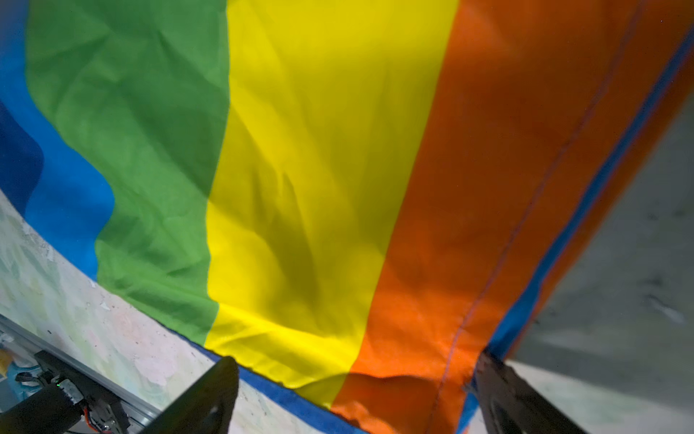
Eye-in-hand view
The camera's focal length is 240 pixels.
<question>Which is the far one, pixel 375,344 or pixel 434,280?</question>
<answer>pixel 375,344</answer>
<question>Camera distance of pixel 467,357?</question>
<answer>4.0 in</answer>
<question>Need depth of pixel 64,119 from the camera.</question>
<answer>4.7 in</answer>
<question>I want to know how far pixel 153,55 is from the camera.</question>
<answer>3.9 in</answer>
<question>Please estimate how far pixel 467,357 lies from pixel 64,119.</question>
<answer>8.5 in</answer>
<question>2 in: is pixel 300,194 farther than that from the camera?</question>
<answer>yep</answer>
